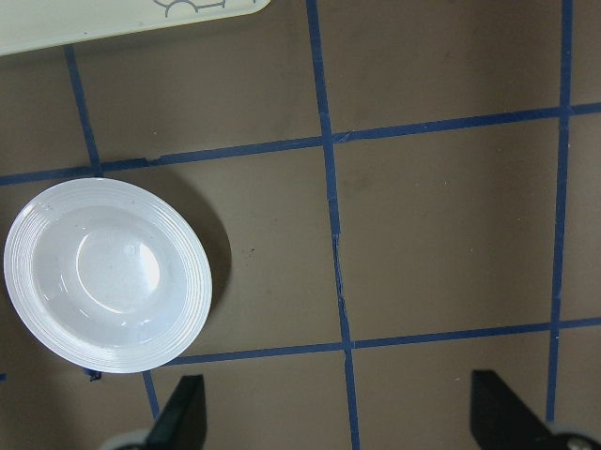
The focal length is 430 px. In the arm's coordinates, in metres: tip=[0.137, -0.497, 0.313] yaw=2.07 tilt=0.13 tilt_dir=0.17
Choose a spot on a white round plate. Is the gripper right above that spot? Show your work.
White round plate: pixel (107, 272)
Spot straight below the gripper: (326, 216)
Error right in the picture: about -0.246 m
Error up in the picture: about -0.062 m
Picture right, in the arm's axes = (cos(yaw), sin(yaw)) = (cos(2.07), sin(2.07)) = (-0.479, 0.878)
Picture up, in the arm's axes = (-sin(yaw), cos(yaw)) = (-0.878, -0.479)
Move = error right * picture right + error up * picture up = -0.246 * (-0.479, 0.878) + (-0.062) * (-0.878, -0.479) = (0.172, -0.186) m
Goal = tip + move = (0.137, -0.497) + (0.172, -0.186) = (0.309, -0.683) m
Length of the move = sqrt(0.172^2 + (-0.186)^2) = 0.253 m
Lined up (within 0.02 m)? 0.253 >= 0.02, so no
